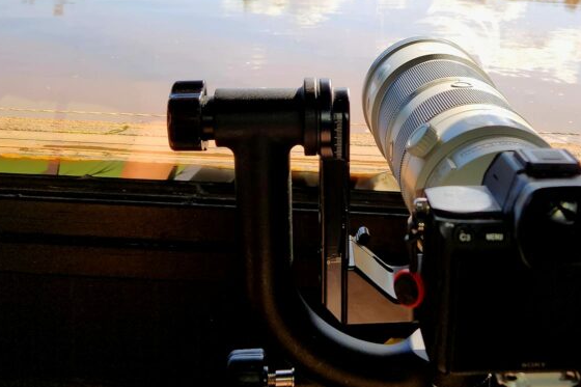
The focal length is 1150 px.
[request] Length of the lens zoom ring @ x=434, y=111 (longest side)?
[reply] 9.0 cm.
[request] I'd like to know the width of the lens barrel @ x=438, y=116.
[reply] 11.0 cm.
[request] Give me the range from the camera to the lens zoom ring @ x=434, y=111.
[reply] 90.2 cm.
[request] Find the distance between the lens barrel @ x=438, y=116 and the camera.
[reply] 88.8 cm.
